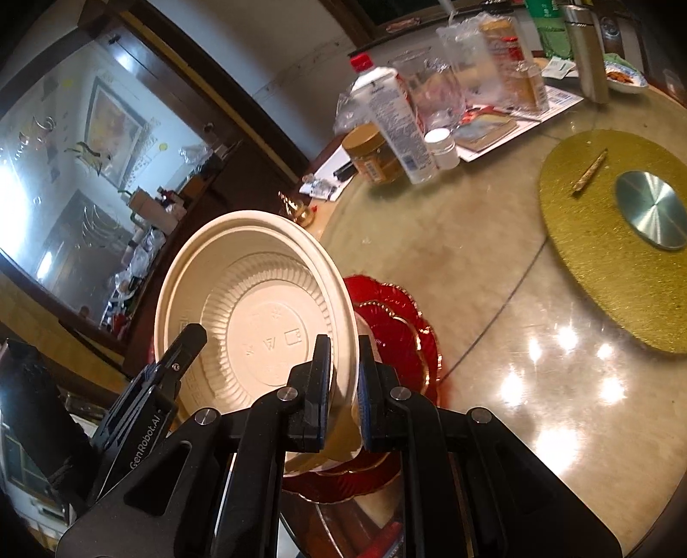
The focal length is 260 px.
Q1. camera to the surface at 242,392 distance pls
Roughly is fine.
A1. 0.16 m

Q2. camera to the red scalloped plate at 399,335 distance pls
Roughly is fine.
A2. 0.20 m

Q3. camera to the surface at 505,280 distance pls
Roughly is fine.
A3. 0.23 m

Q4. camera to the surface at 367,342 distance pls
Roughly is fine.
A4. 0.11 m

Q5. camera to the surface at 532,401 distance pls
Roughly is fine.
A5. 0.16 m

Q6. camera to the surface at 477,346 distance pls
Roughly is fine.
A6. 0.22 m

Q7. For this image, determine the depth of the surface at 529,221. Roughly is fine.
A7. 0.24 m

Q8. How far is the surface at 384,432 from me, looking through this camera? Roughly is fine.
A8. 0.07 m

